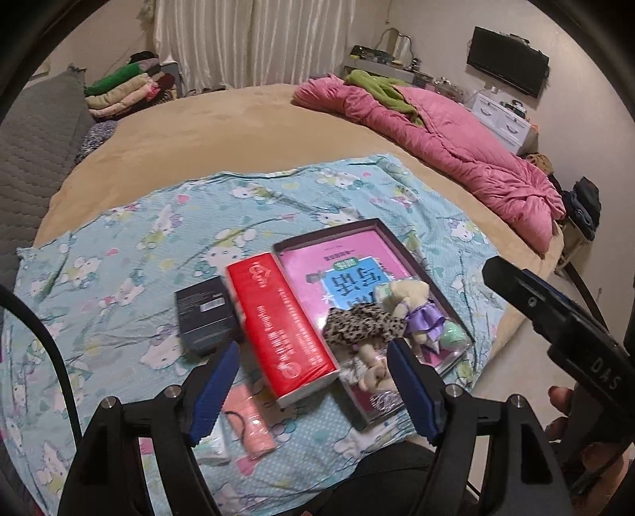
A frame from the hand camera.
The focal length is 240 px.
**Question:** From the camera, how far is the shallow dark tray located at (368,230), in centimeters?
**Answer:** 47.9 centimeters

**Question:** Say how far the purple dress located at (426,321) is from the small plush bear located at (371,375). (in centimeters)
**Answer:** 9.8 centimeters

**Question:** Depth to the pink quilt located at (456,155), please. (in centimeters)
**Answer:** 66.5 centimeters

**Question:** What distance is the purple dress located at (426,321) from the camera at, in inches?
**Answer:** 11.1 inches

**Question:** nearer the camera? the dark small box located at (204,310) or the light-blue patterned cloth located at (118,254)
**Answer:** the dark small box

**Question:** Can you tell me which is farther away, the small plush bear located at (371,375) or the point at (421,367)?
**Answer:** the small plush bear located at (371,375)

